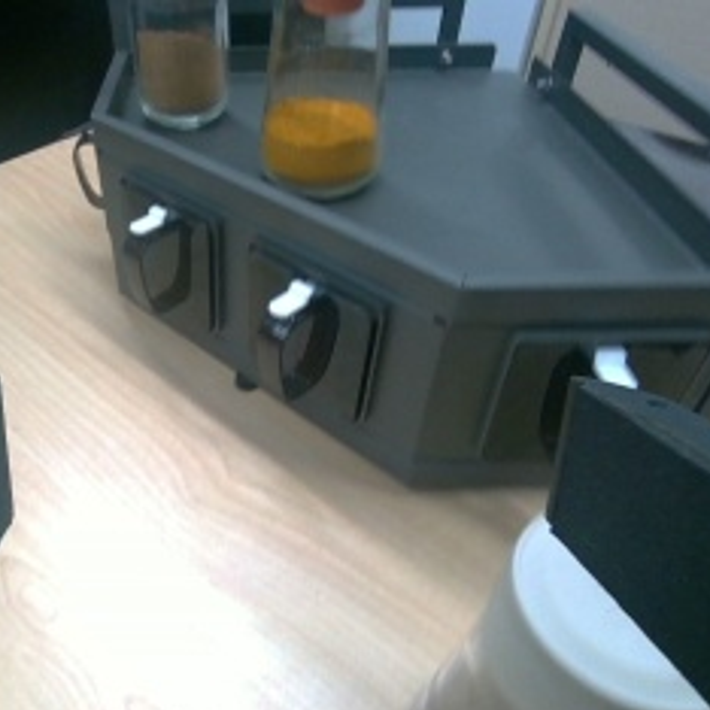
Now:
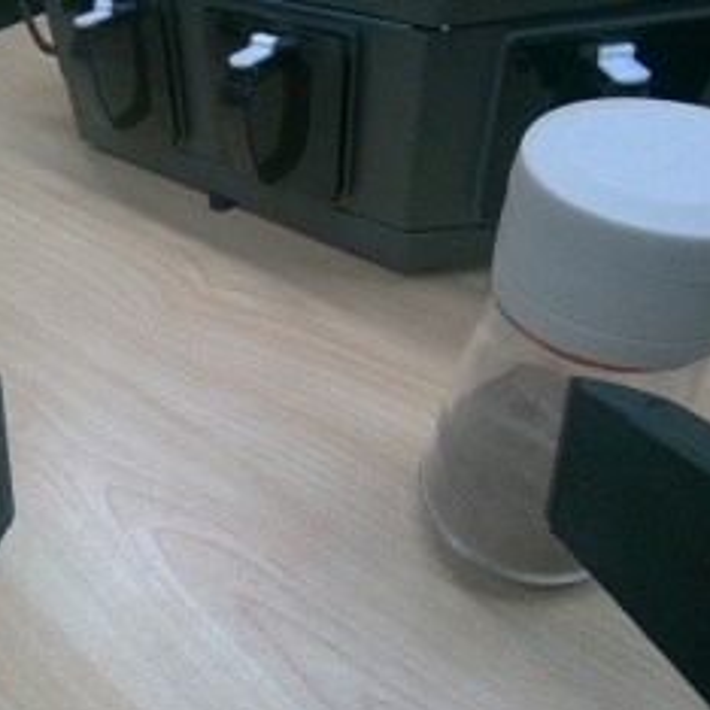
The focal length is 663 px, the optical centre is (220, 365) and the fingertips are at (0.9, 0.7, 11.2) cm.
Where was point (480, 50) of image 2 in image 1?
[492, 342]
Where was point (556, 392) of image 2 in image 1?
out of view
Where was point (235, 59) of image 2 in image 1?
[274, 305]
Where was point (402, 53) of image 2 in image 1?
[422, 333]
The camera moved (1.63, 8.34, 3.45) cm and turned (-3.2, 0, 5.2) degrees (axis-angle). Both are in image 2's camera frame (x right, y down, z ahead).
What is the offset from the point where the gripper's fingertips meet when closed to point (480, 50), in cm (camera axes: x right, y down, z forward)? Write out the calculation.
In image 1: (492, 342)
Lens distortion: small
With the camera's turn undone = (492, 342) rotated by (3.2, 0, -5.2) degrees = (488, 280)
Disparity in y = 280 - 50 = 230 px
Pixels from centre = 280 - 365 = -85 px
Depth = (focal length * move down - pixels from centre * move ahead) / disparity = (663 * 8.34 - (-85) * 3.45) / 230 = (5529.42 - (-293.25)) / 230 = 5822.67 / 230 = 25.3 cm
Right of the camera = (x - centre x) * depth / focal length = (480 - 220) * 25.3 / 663 = 9.9 cm
Down from the camera = (y - centre y) * depth / focal length = (50 - 365) * 25.3 / 663 = -12.0 cm
Offset = (right, down, depth) - fingertips = (9.9, -12.0, 25.3) - (0.9, 0.7, 11.2) = (9.0, -12.7, 14.1) cm
Would the fingertips close on that exact spot? no
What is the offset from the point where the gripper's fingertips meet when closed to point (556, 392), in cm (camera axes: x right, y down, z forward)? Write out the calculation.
In image 1: out of view, so can't triangulate
Depth ~ 16.1 cm
Right of the camera = (x - centre x) * depth / focal length = (556 - 220) * 16.1 / 663 = 8.2 cm
Down from the camera = (y - centre y) * depth / focal length = (392 - 365) * 16.1 / 663 = 0.7 cm
Offset = (right, down, depth) - fingertips = (8.2, 0.7, 16.1) - (0.9, 0.7, 11.2) = (7.3, 0.0, 4.9) cm
Would the fingertips close on that exact spot? no
